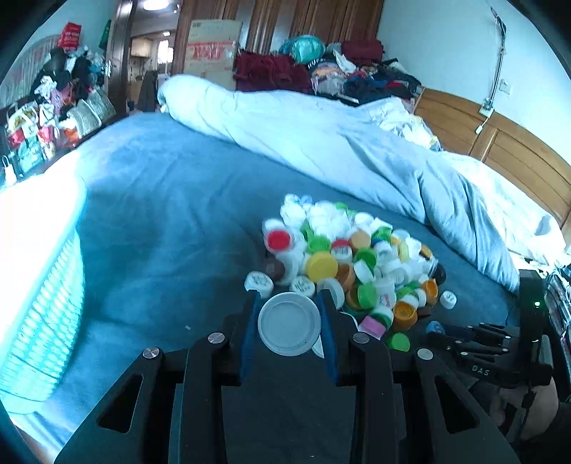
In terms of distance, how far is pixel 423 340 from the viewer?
230 millimetres

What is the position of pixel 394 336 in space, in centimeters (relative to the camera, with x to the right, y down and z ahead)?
(13.2, 11.5, 22.2)

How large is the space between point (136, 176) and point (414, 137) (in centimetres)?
109.8

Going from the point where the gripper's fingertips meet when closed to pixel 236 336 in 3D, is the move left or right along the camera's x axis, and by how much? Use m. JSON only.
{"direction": "left", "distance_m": 0.019}

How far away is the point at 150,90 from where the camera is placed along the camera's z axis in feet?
8.49

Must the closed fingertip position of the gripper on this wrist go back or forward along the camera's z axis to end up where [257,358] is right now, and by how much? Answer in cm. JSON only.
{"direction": "forward", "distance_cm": 5.9}

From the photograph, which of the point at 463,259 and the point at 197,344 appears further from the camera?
the point at 463,259

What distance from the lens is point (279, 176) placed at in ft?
1.67

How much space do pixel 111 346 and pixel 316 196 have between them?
457 mm

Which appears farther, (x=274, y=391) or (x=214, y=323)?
(x=214, y=323)

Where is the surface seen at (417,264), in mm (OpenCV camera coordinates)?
(205, 36, 296)

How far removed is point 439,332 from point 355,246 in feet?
0.54

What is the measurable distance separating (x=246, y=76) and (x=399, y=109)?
1053mm

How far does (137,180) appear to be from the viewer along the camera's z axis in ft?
1.29

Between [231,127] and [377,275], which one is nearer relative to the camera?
[377,275]

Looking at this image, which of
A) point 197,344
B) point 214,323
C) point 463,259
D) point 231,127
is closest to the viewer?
point 197,344

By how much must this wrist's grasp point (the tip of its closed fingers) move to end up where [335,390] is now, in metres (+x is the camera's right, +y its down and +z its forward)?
(0.050, 0.113, 0.046)

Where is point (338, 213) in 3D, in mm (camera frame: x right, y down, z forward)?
(86, -45, 347)

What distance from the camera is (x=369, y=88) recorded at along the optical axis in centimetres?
117.7

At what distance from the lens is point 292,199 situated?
0.41 metres

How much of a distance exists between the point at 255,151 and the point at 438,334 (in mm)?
606

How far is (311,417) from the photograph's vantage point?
0.15 meters

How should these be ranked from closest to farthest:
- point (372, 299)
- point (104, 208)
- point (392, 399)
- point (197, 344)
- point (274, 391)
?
point (392, 399), point (197, 344), point (274, 391), point (372, 299), point (104, 208)

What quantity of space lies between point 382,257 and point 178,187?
0.39 m

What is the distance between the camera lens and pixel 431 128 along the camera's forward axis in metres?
1.10

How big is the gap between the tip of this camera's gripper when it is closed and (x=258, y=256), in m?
0.17

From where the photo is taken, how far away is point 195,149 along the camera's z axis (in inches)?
22.15
